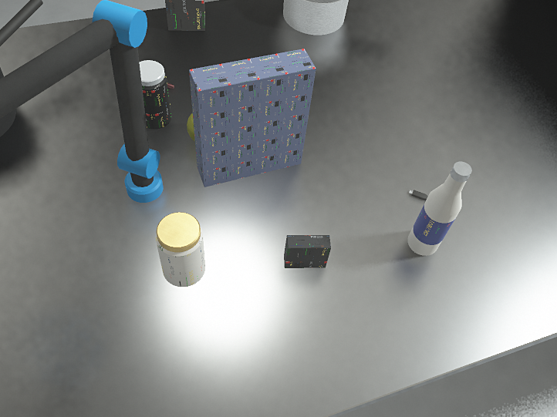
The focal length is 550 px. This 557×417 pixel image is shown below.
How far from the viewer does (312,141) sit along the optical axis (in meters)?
1.200

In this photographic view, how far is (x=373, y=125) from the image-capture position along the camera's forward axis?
1241 mm

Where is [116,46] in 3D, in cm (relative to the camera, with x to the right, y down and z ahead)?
(-24.0, -24.0, 80.8)

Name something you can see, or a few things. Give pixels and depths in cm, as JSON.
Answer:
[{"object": "box", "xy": [251, 115], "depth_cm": 98.3}, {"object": "bottle", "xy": [439, 212], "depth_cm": 93.8}, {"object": "jar", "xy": [155, 95], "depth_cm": 110.3}]

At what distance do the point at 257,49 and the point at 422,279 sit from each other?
0.709 metres

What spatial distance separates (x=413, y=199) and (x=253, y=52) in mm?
555

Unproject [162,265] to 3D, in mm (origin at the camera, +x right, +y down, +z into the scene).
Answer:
(-199, 98, 942)

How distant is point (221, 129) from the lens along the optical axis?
0.986 metres

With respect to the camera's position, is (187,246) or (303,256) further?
(303,256)

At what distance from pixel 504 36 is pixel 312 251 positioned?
0.922m

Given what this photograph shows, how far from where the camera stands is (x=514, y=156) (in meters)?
1.215

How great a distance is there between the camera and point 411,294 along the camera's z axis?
100.1 centimetres

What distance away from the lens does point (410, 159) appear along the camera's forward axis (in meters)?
1.190

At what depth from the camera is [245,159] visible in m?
1.081

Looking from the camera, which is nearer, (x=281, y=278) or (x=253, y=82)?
(x=253, y=82)

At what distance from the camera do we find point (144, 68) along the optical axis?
1.093 meters

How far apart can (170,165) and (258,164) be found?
0.185 meters
